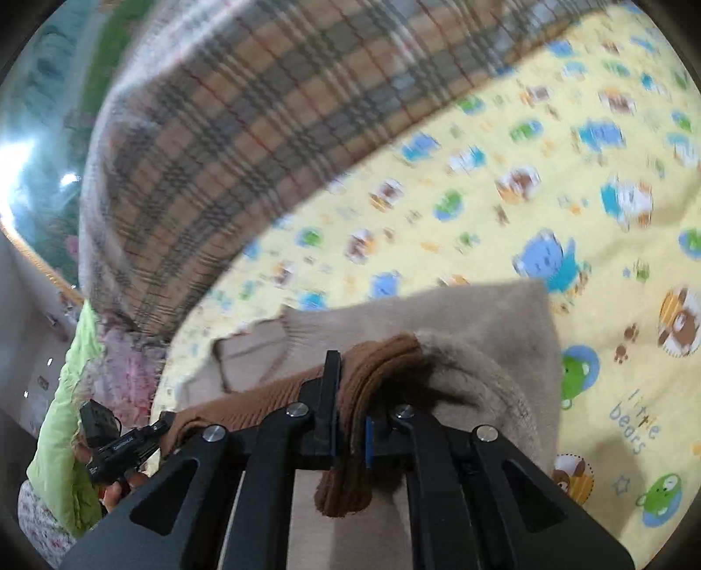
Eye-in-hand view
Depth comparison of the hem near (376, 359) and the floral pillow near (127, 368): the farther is the floral pillow.
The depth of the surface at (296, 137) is 24.8 cm.
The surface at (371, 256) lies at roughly 21.3 cm from the camera.
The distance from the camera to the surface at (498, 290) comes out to 10.7 cm.
